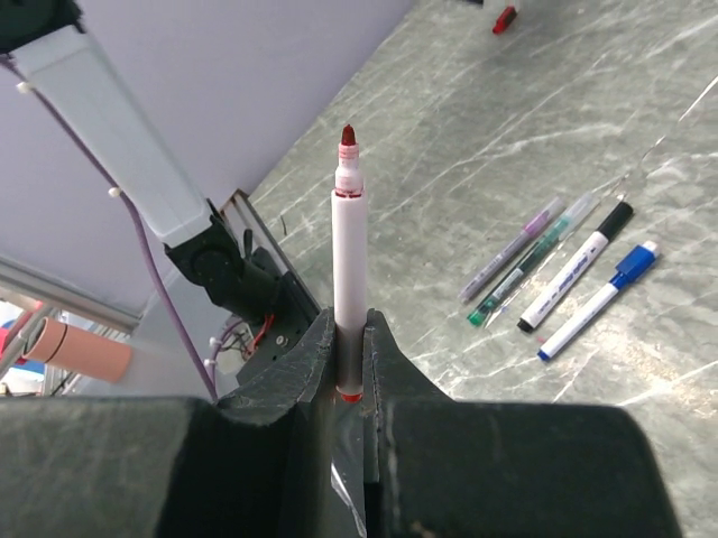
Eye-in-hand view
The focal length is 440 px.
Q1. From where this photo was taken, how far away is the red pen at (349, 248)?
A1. It's about 11.3 cm away.

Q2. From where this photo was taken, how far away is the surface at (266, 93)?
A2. It's about 70.8 cm away.

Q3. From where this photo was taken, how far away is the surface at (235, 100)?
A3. It's about 69.3 cm away.

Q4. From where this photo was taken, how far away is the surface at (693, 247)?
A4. It's about 29.4 cm away.

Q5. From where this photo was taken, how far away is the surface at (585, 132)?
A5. It's about 39.1 cm away.

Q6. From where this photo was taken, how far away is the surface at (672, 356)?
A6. It's about 27.1 cm away.

